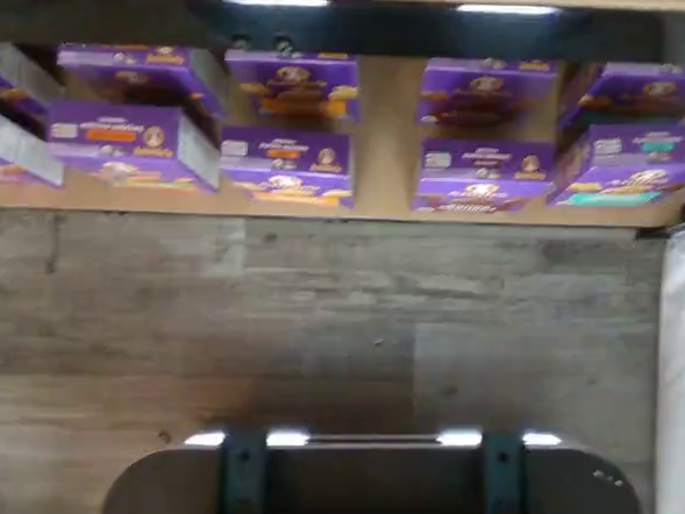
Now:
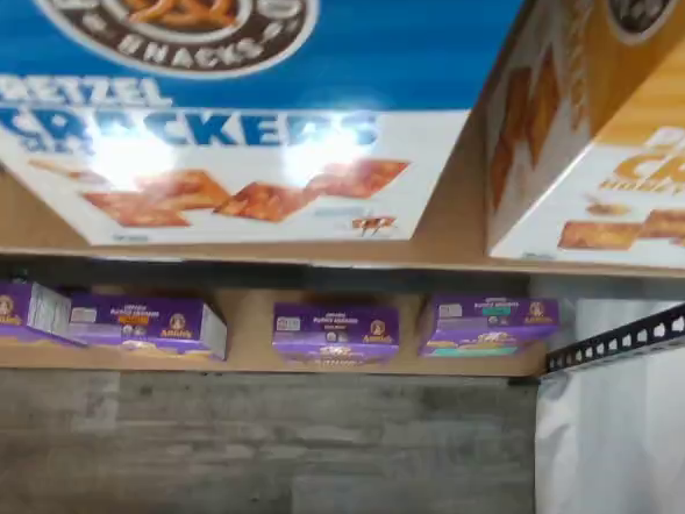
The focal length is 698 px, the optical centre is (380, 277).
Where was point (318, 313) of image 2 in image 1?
[468, 148]
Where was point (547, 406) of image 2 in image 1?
[678, 258]
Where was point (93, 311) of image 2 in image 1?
[243, 144]
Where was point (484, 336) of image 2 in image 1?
[637, 176]
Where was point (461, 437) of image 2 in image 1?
[583, 289]
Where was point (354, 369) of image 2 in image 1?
[480, 217]
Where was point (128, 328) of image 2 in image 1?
[278, 162]
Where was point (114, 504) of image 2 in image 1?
[245, 344]
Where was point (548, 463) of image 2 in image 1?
[676, 314]
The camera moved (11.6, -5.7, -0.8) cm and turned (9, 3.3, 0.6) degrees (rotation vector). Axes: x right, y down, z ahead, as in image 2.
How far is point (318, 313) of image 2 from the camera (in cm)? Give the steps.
In image 1: (468, 148)
Lens distortion: small
Corrected for the turn = (468, 148) rotated by (-9, -3.3, -0.6) degrees = (425, 259)
Shift in x = 425 - 318 = 107 px
Pixels from centre = 425 - 380 = 45 px
Depth = (focal length * move right - pixels from centre * move ahead) / shift = (698 * 11.6 - 45 * (-0.8)) / 107 = (8096.8 - (-36)) / 107 = 8132.8 / 107 = 76.0 cm
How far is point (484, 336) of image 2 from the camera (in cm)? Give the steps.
In image 1: (637, 176)
Lens distortion: small
Corrected for the turn = (637, 176) rotated by (-9, -3.3, -0.6) degrees = (589, 285)
Shift in x = 589 - 484 = 105 px
Pixels from centre = 589 - 380 = 209 px
Depth = (focal length * move right - pixels from centre * move ahead) / shift = (698 * 11.6 - 209 * (-0.8)) / 105 = (8096.8 - (-167.2)) / 105 = 8264 / 105 = 78.7 cm
